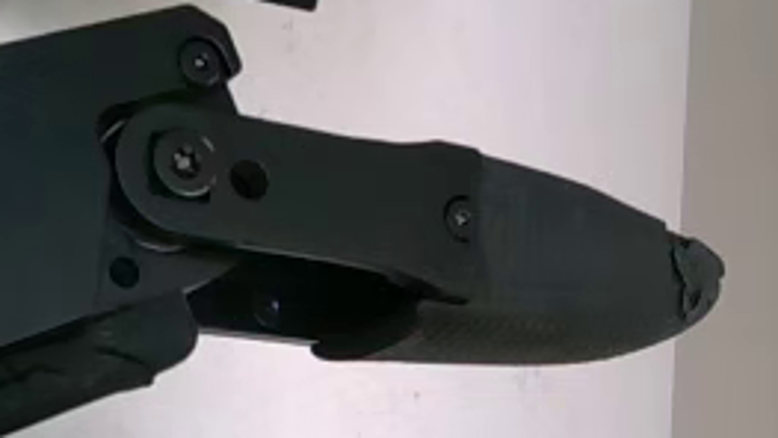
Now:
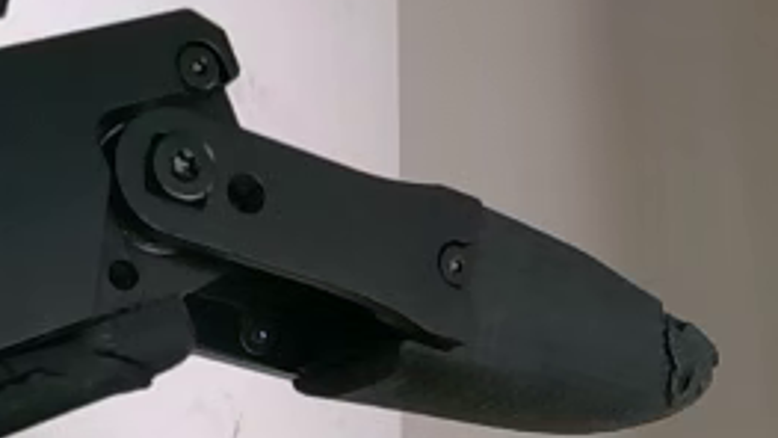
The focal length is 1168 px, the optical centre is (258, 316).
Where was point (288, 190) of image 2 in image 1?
on the gripper
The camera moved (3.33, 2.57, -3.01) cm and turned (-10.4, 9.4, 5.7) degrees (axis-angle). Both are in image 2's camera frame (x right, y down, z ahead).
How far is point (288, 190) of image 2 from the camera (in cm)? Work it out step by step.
Match in image 1: it moves with the camera, so can't triangulate
Depth ≈ 9.4 cm
